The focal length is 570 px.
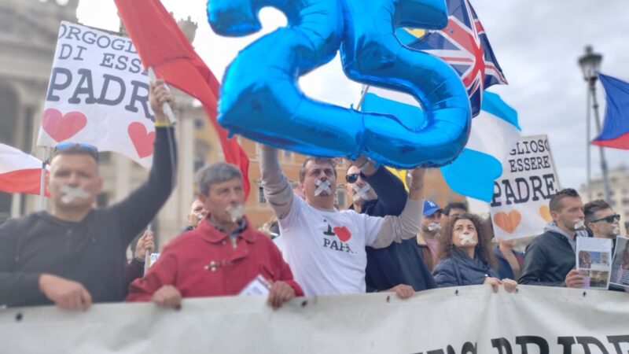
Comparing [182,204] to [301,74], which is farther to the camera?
[182,204]

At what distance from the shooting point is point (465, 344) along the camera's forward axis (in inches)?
120

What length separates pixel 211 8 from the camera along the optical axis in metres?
2.53

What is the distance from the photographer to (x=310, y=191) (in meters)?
3.04

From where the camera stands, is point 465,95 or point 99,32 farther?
point 99,32

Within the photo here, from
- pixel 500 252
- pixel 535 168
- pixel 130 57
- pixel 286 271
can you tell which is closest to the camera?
pixel 286 271

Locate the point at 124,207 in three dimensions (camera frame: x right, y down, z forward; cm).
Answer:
(-77, 12, 230)

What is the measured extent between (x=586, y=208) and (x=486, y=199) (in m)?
0.83

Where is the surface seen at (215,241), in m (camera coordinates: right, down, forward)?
(-0.40, 0.26, 2.33)

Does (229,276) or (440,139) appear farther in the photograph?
(440,139)

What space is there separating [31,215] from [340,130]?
1.31 metres

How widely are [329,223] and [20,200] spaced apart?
86.0 ft

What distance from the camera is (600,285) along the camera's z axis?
3598 millimetres

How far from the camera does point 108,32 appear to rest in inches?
174

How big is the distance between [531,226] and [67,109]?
15.2ft

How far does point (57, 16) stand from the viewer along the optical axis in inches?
1246

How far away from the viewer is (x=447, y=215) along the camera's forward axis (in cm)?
455

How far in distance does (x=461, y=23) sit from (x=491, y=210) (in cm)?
232

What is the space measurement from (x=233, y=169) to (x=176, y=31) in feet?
3.51

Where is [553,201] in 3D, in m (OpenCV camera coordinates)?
(1.77, 0.18, 4.22)

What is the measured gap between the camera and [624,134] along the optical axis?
5727 millimetres

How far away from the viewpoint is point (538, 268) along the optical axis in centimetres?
384

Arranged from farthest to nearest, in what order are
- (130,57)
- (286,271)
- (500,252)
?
(500,252) → (130,57) → (286,271)
